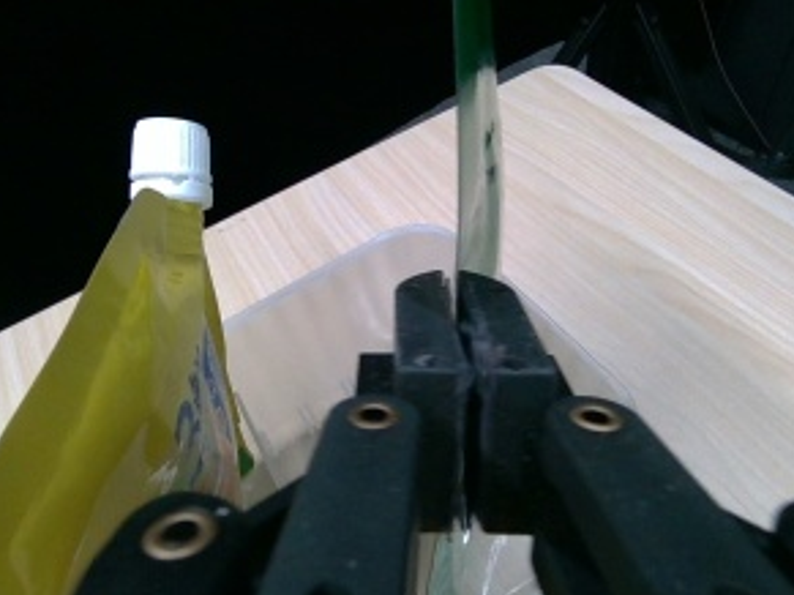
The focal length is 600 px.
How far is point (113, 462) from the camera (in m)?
0.084
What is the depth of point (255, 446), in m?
0.292
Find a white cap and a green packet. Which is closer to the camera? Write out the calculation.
White cap: pixel (170, 140), depth ~ 15.0 cm
Green packet: pixel (124, 432), depth ~ 8.7 cm
Compare the depths: 8.7 < 15.0
Closer to the camera: green packet
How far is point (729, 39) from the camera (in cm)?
117.5
